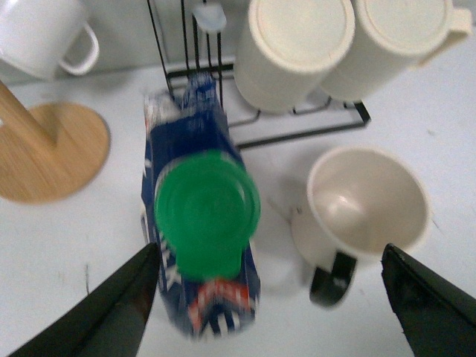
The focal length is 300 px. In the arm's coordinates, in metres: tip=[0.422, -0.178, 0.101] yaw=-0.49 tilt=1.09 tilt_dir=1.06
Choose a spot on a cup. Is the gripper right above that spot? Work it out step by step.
Cup: at (366, 204)
Going straight down, the gripper lands at: (264, 245)
Error right in the image ≈ 0.127 m
Error up in the image ≈ 0.103 m
Image right, in the arm's axes = (cos(yaw), sin(yaw)) = (cos(-0.49), sin(-0.49)) = (0.882, -0.471)
Image up, in the arm's axes = (-sin(yaw), cos(yaw)) = (0.471, 0.882)
Move = error right × image right + error up × image up = 0.127 × (0.882, -0.471) + 0.103 × (0.471, 0.882) = (0.161, 0.031) m
Target = tip + move = (0.422, -0.178) + (0.161, 0.031) = (0.583, -0.147) m
Distance to move = √(0.161² + 0.031²) = 0.164 m
Lined up (within 0.02 m)? 0.164 ≥ 0.02, so no
